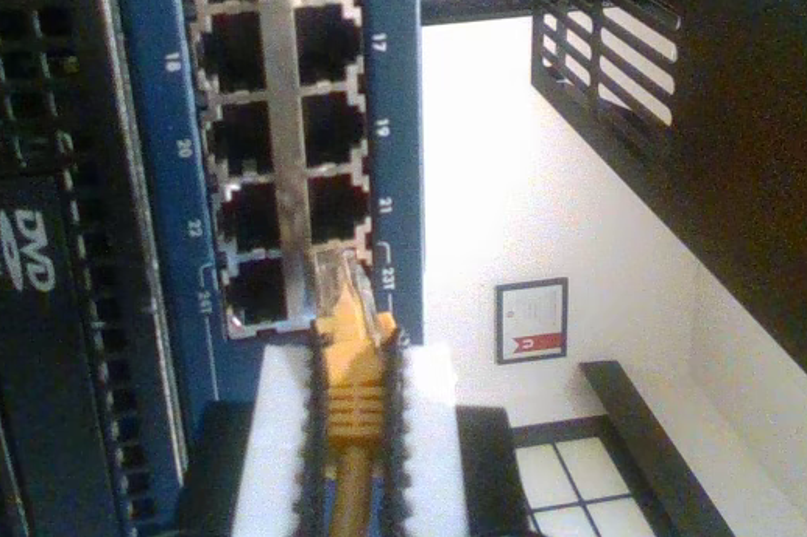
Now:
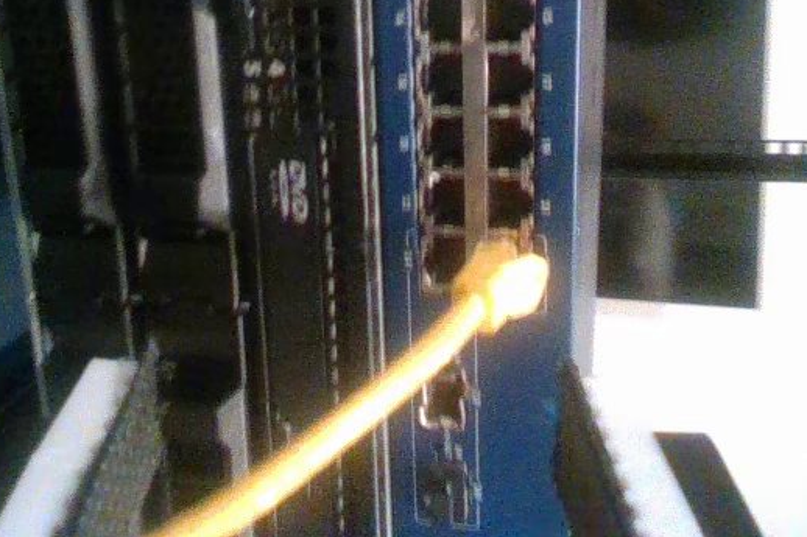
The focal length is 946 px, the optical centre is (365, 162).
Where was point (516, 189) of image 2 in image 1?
[346, 187]
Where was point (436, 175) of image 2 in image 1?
[236, 186]
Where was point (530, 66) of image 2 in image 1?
[355, 22]
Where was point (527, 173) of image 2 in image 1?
[359, 166]
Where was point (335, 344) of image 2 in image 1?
[120, 446]
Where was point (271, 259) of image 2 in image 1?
[4, 351]
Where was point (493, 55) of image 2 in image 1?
[302, 12]
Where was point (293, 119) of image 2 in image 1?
[12, 145]
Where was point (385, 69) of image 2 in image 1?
[144, 47]
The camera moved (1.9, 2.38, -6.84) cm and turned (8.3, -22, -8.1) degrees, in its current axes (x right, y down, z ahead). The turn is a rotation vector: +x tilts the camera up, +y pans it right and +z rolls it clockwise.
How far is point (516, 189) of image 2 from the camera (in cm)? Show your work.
Same point in image 1: (346, 187)
Lens distortion: small
With the camera's turn undone = (346, 187) rotated by (-8.3, 22, 8.1) degrees = (713, 358)
Disparity in x = 713 - 516 = 197 px
Pixels from centre = 713 - 365 = 348 px
Depth = (focal length · move right - pixels from centre · move ahead) / disparity = (946 · 1.9 - 348 · (-6.84)) / 197 = (1797.4 - (-2380.32)) / 197 = 4177.72 / 197 = 21.2 cm
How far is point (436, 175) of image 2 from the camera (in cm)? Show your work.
Same point in image 1: (236, 186)
Lens distortion: small
With the camera's turn undone = (236, 186) rotated by (-8.3, 22, 8.1) degrees = (593, 335)
Disparity in y = 335 - 175 = 160 px
Pixels from centre = 335 - 162 = 173 px
Depth = (focal length · move down - pixels from centre · move ahead) / disparity = (946 · 2.38 - 173 · (-6.84)) / 160 = (2251.48 - (-1183.32)) / 160 = 3434.8 / 160 = 21.5 cm
